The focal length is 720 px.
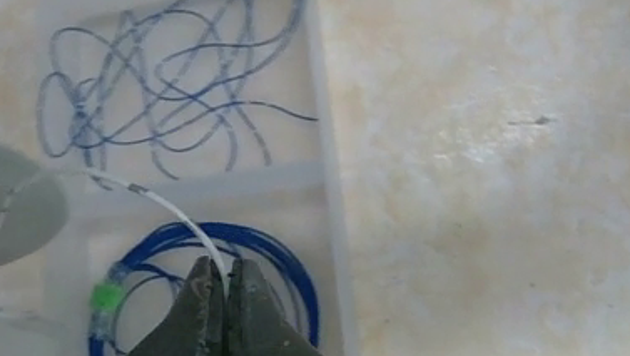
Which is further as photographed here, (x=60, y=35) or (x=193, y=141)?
(x=60, y=35)

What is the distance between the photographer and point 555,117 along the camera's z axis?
431 millimetres

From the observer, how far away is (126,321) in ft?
1.446

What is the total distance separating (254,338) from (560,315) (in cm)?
34.3

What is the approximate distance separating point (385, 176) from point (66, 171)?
21.0cm

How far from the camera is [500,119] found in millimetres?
436

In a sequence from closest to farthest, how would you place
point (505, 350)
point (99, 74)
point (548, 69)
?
1. point (505, 350)
2. point (548, 69)
3. point (99, 74)

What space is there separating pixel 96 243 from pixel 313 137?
0.516 ft

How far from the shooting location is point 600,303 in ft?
1.335

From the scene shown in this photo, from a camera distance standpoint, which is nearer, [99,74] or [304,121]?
[304,121]

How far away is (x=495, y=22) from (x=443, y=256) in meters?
0.144

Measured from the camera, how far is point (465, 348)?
41.3 centimetres

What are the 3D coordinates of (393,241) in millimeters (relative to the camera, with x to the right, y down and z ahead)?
(44, 37, 431)

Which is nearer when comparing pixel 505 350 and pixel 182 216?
pixel 505 350

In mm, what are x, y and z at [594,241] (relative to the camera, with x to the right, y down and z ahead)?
(151, 35, 414)

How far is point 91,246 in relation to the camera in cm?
46.0

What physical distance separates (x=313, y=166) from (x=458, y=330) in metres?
0.126

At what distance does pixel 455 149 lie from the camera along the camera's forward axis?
436mm

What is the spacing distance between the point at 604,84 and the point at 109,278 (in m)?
0.314

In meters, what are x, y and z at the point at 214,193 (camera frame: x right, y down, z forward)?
(-0.064, 0.009, 0.451)

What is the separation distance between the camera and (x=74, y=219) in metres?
0.467

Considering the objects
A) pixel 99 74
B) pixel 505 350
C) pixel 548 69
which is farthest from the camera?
pixel 99 74

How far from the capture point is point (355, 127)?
449 millimetres
